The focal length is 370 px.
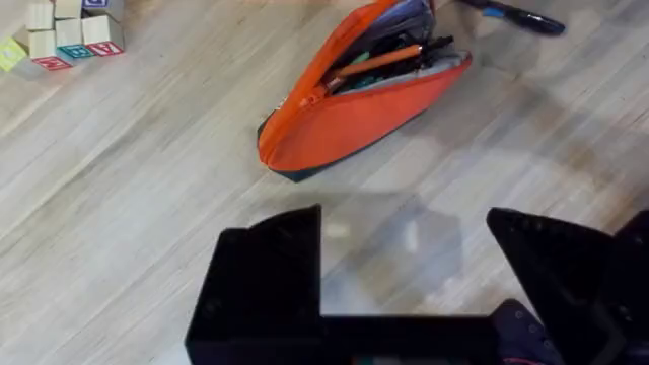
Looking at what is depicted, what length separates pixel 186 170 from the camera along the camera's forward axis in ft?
1.374

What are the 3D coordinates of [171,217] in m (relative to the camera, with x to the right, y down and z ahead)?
(-0.168, 0.035, 0.414)

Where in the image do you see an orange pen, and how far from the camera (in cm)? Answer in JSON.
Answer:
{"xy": [380, 59], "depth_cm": 37.7}

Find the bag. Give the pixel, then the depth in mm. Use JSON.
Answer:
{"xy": [354, 106], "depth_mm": 340}

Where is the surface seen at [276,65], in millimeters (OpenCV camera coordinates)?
(-52, -140, 427)

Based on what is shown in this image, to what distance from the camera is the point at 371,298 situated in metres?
0.402

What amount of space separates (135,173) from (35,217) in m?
0.122

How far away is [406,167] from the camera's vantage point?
0.414 metres

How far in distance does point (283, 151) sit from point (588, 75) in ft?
1.169

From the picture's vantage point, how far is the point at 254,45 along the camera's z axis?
1.411 ft

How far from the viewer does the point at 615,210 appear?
0.404 m

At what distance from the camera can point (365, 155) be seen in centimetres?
41.6

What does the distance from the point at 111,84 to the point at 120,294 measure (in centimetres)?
24.0

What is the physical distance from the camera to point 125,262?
1.349ft

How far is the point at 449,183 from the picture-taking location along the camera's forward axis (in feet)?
1.349

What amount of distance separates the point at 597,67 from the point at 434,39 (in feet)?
0.612
